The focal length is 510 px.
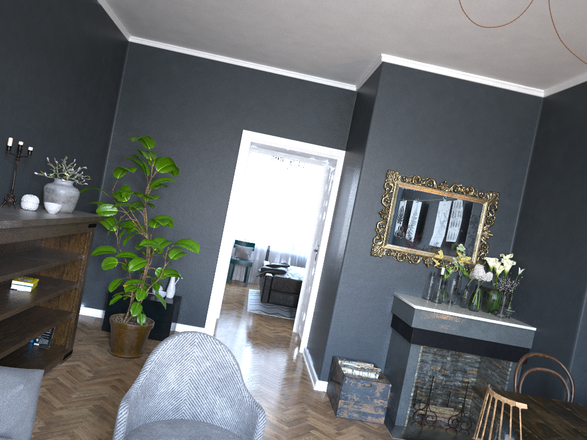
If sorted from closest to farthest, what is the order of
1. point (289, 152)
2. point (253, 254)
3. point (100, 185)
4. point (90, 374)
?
point (90, 374)
point (100, 185)
point (289, 152)
point (253, 254)

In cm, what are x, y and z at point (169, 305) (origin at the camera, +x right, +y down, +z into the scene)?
(-122, 76, 499)

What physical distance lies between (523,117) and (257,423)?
12.1 ft

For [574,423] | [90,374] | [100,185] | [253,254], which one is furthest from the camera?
[253,254]

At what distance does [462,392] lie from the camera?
4.57 m

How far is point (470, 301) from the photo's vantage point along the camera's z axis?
14.1 feet

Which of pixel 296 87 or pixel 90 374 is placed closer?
pixel 90 374

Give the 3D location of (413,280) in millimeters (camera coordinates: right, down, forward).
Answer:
(1068, 468, 4544)

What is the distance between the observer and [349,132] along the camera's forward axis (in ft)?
18.1

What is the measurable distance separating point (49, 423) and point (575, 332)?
3463 millimetres

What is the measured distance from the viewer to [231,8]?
4071mm

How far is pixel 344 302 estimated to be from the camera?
4.51m

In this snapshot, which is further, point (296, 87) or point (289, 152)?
point (289, 152)

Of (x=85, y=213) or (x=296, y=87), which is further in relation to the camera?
(x=296, y=87)

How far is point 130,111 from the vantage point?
541cm

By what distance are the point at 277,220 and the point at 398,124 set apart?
5823 mm

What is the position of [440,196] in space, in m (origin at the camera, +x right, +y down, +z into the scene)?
(1.31, -0.28, 4.51)

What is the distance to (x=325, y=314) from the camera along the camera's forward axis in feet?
15.8

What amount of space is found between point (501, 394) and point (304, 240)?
7448mm

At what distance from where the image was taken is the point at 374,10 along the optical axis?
11.8 ft

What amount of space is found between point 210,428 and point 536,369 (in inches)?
80.6

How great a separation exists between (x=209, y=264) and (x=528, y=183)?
129 inches

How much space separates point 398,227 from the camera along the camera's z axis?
4.49 m
